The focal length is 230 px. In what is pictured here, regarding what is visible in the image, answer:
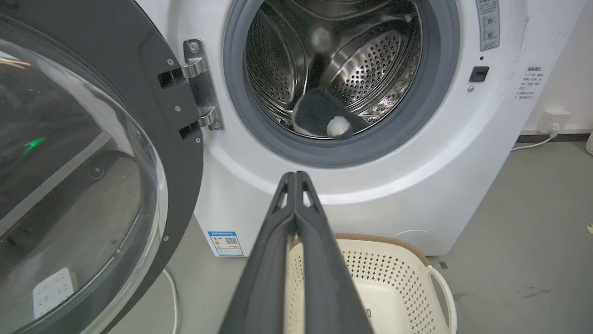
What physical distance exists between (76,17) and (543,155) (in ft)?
4.625

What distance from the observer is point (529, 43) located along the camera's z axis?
0.278 meters

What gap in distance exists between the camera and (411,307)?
0.474m

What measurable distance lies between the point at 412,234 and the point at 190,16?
58.7 cm

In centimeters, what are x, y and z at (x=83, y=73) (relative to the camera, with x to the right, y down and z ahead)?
(-20.1, -8.3, 21.0)

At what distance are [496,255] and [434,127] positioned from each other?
0.482 metres

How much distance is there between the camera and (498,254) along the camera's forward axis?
0.584 metres

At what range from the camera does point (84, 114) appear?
0.712 ft

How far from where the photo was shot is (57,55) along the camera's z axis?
191 millimetres

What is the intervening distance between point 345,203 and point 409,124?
192 millimetres

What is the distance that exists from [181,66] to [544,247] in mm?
958

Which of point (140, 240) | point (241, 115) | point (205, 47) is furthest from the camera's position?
point (241, 115)

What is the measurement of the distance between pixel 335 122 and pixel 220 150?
0.241 meters

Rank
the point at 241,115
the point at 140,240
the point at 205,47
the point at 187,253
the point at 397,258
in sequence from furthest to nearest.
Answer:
the point at 187,253 > the point at 397,258 > the point at 241,115 > the point at 205,47 > the point at 140,240

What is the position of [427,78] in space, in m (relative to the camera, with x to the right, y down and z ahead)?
(0.209, -0.128, 0.347)

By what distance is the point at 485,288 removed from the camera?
52.0 cm

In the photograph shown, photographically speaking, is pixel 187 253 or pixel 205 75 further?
pixel 187 253

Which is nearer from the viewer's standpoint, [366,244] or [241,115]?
[241,115]

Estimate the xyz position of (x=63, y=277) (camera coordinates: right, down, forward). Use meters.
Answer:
(-0.274, 0.139, 0.257)

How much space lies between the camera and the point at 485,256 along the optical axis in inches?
22.91

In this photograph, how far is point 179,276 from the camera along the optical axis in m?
0.598

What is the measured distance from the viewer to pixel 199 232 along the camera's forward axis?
0.693 m

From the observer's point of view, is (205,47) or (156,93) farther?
(205,47)
